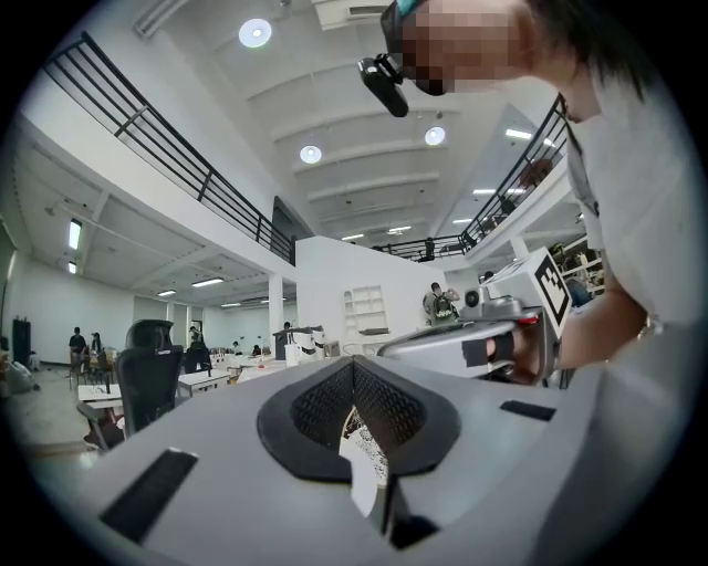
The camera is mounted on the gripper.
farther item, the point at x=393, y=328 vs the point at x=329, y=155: point at x=329, y=155
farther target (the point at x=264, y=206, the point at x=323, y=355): point at x=264, y=206
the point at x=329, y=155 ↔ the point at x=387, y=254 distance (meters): 3.5
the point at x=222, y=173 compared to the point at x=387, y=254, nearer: point at x=222, y=173
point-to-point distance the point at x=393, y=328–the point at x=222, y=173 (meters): 4.7
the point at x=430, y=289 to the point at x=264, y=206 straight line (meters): 4.6
